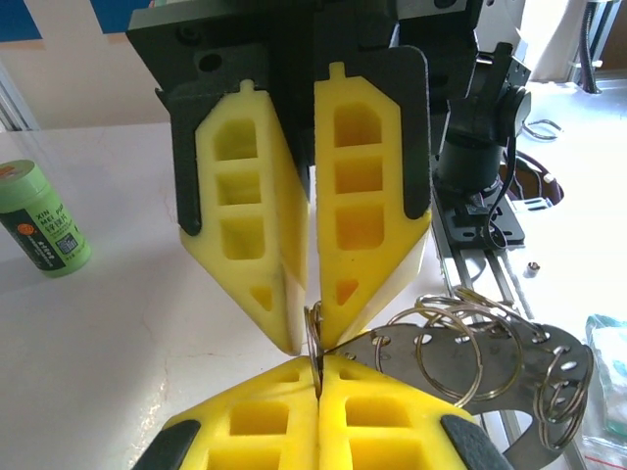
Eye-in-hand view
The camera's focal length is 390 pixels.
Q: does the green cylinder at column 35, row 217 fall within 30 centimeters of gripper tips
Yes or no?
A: no
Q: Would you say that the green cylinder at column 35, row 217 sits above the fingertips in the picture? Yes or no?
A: yes
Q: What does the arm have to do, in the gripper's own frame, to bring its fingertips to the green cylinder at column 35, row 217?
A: left: 25.2 centimeters, down: 6.2 centimeters, forward: 24.2 centimeters
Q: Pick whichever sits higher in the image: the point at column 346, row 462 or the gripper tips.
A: the gripper tips
